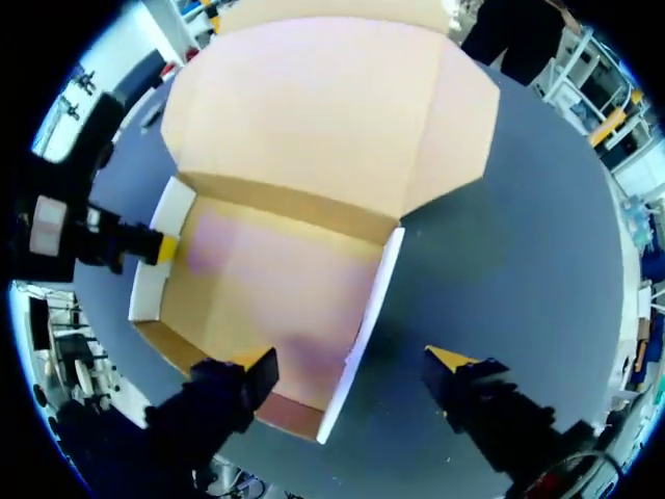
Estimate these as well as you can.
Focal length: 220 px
What distance is there between the spot at pixel <313, 409> and the spot at pixel <353, 193> in inches?
Answer: 6 inches.
In this photo, does the spot at pixel <174, 297> lie less than 10 inches from the point the shot was taken from?
Answer: Yes.
how about the spot at pixel <313, 409>, is it farther than 10 inches from the camera
Answer: No.
